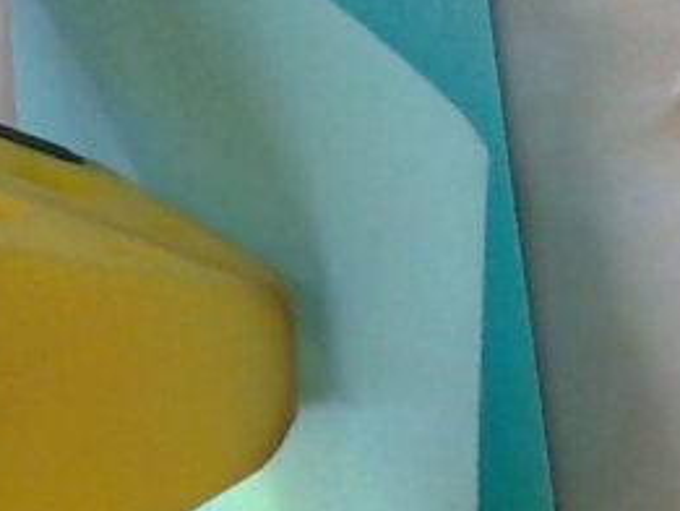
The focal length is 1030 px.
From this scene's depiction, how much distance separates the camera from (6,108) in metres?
0.17

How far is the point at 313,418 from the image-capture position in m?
0.10

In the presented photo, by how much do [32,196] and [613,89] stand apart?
50 millimetres

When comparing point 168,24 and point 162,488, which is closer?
point 162,488

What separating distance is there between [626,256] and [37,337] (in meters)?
0.04

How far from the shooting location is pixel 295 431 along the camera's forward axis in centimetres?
10.5

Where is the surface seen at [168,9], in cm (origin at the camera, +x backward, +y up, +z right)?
(-11.7, 2.7, -1.9)

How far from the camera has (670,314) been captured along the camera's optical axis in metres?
0.07

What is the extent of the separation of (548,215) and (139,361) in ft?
0.11

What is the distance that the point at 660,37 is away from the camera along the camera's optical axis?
69mm

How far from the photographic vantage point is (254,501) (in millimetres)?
114

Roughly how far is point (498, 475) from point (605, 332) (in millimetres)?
16

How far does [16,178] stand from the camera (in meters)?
0.10

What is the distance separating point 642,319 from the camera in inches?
2.81

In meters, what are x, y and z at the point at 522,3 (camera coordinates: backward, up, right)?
(-0.079, 0.019, 0.014)

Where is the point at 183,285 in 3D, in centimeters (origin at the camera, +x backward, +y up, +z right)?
(-8.2, -0.2, -1.2)

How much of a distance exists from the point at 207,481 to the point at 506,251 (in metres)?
0.03

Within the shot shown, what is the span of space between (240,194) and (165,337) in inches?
1.17

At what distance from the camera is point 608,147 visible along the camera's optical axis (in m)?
0.07

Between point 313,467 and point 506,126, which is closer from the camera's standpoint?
point 506,126
